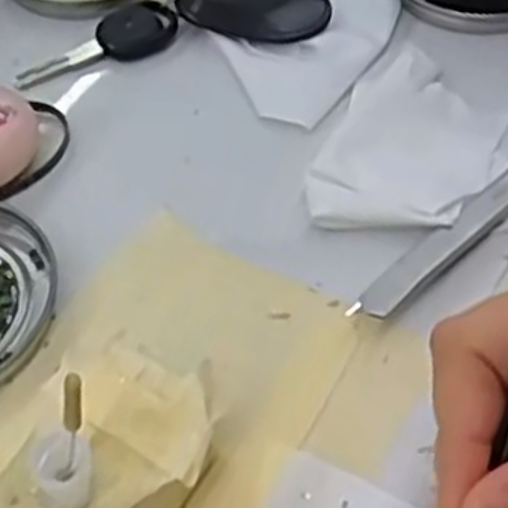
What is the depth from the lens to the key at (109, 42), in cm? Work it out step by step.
Opposite edges: (17, 77), (178, 22)
True size parallel to the image plane ≈ 6.9 cm
Size in pixels = sqrt((178 - 17)^2 + (77 - 22)^2) = 170 px
Focal length ≈ 1000 px
Depth = focal length * true size / size in pixels = 1000 * 6.9 / 170 = 40.6 cm
